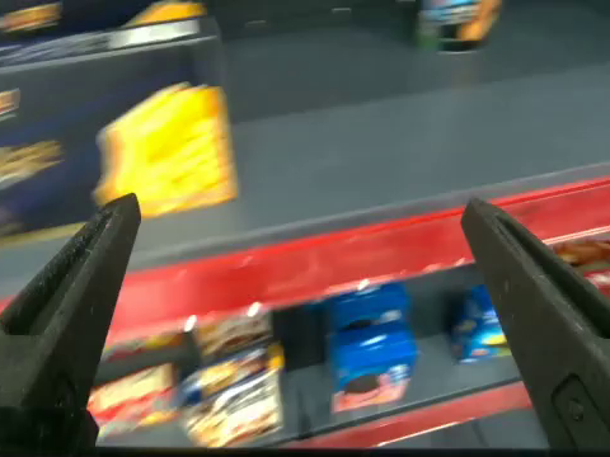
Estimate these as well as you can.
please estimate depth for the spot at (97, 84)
Its depth is about 17.5 cm.
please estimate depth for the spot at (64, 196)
Its depth is about 20.8 cm.
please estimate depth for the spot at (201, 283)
Its depth is about 22.1 cm.
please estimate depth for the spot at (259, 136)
Its depth is about 29.6 cm.
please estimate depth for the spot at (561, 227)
Its depth is about 27.4 cm.
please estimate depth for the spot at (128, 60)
Its depth is about 17.2 cm.
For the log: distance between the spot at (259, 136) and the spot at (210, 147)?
Straight line: 9.2 cm.
